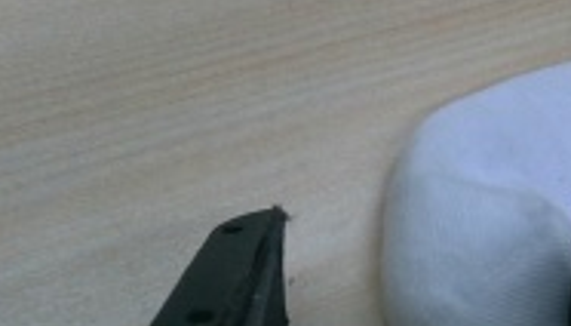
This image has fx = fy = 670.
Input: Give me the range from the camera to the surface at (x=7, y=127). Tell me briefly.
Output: About 12.3 centimeters from the camera.
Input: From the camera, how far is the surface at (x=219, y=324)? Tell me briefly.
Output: Around 6.8 centimeters.
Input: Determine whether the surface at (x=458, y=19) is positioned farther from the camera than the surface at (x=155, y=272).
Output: Yes.
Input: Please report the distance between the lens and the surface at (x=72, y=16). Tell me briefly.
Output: Roughly 13.5 centimeters.
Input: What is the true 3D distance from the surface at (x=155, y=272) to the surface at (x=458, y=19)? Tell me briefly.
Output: Roughly 8.7 centimeters.
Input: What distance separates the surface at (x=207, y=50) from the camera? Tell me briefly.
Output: The depth is 13.6 centimeters.
